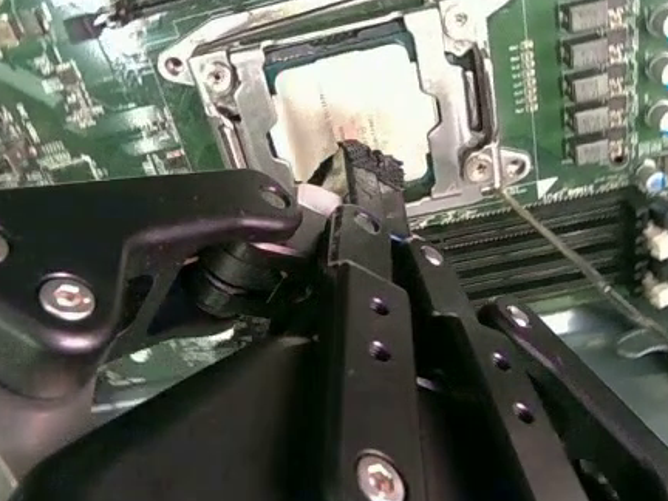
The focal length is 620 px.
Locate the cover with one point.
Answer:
(436, 79)

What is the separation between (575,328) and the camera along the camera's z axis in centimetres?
22.6

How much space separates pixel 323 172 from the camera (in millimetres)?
159

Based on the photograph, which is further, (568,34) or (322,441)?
(568,34)

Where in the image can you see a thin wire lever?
(574,257)

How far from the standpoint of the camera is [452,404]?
93 mm

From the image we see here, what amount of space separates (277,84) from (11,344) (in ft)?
0.41

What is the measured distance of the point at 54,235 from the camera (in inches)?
2.95

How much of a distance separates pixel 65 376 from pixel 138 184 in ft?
0.12

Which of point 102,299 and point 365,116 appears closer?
point 102,299

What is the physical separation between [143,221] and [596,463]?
3.17 inches

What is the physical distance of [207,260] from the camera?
105 millimetres

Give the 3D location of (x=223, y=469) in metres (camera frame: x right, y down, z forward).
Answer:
(-0.011, 0.023, 0.064)

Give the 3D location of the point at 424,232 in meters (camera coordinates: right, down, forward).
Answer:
(0.030, -0.006, 0.207)

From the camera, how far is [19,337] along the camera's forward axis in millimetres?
63

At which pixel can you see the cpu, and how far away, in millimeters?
(344, 102), 174 millimeters

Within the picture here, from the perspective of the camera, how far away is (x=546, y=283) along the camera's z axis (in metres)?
0.22

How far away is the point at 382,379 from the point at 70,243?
4.3 centimetres

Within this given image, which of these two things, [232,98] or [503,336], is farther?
[232,98]

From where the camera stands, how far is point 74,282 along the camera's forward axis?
2.77 inches
